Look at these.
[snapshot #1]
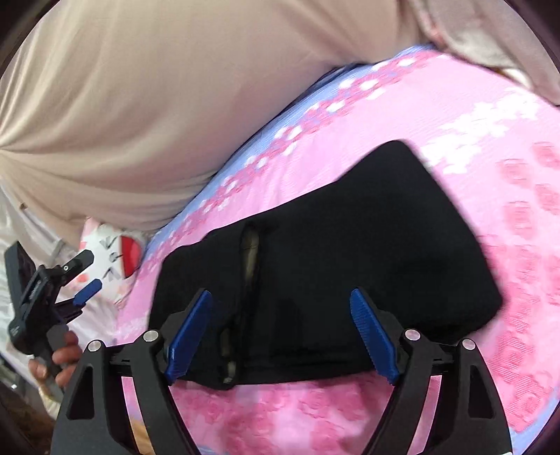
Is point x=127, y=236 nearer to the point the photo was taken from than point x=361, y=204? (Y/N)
N

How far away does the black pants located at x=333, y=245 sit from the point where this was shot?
Around 6.5 in

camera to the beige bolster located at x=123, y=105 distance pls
Around 12.7 in

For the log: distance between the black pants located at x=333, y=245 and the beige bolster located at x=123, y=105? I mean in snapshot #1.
Around 20.6 in

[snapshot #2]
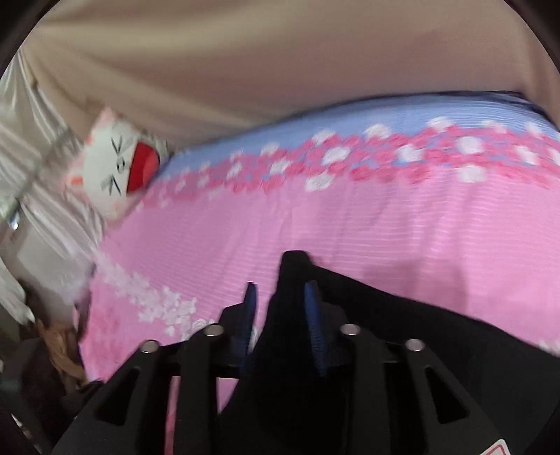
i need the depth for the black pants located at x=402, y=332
Around 4.6 in

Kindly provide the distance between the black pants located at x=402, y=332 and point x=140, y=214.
Around 26.5 in

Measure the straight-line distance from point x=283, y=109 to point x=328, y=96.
Around 3.9 in

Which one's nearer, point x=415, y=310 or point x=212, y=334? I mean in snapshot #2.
Point x=212, y=334

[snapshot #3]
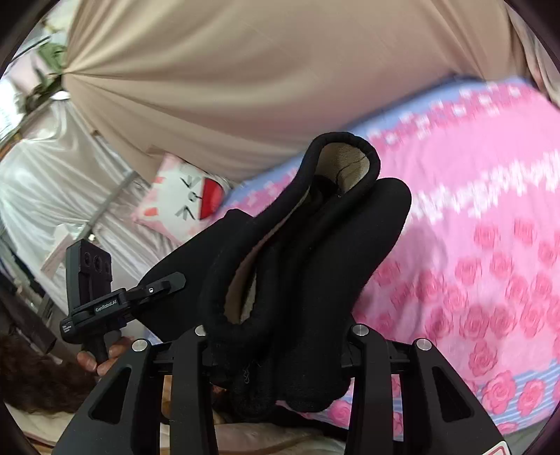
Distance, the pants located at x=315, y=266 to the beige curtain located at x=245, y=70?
Around 21.5 in

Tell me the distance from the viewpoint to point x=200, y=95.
Around 19.7 in

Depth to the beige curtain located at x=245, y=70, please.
Around 16.5 in

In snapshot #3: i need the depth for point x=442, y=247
Around 7.9 in

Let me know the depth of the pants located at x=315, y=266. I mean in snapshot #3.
Around 3.4 in

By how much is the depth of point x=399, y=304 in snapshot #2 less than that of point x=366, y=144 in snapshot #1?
2.7 in

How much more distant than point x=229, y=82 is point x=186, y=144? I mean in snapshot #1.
Around 4.1 in

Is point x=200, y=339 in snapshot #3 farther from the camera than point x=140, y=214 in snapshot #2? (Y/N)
N

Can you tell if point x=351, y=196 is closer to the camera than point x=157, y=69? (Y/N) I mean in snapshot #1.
Y

